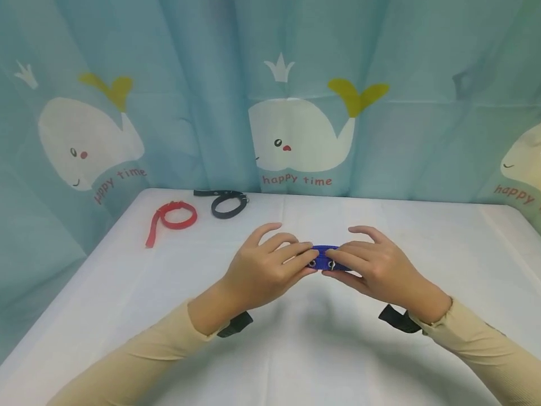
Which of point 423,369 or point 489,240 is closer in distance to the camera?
point 423,369

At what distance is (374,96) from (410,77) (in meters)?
0.066

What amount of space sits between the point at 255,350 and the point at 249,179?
41.3cm

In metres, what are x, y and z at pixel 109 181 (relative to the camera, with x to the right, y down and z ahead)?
(-0.404, -0.060, 0.700)

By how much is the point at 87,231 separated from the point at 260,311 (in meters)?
0.410

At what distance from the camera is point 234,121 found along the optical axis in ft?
1.806

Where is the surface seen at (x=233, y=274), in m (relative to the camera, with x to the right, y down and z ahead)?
(-0.041, 0.089, 0.303)

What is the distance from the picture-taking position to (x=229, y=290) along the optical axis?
30.0 cm

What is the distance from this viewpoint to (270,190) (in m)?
0.708

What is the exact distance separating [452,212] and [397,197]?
5.28 inches

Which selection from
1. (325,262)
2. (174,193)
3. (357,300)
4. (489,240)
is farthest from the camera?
(174,193)

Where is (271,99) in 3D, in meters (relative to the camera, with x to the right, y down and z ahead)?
(0.003, -0.215, 0.497)

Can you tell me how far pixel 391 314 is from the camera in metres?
0.350

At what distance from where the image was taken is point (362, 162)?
619mm

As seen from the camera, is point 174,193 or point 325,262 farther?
point 174,193

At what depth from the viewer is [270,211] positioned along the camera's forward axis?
2.184 ft

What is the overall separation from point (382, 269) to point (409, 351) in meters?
0.238

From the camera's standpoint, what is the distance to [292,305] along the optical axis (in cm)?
47.0

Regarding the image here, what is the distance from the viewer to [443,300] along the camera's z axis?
0.967 feet

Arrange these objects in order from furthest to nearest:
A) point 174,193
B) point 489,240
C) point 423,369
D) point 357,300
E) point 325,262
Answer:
point 174,193 → point 489,240 → point 357,300 → point 423,369 → point 325,262

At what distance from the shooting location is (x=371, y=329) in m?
0.433

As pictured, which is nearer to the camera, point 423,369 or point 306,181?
point 423,369

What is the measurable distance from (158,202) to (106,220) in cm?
13.7
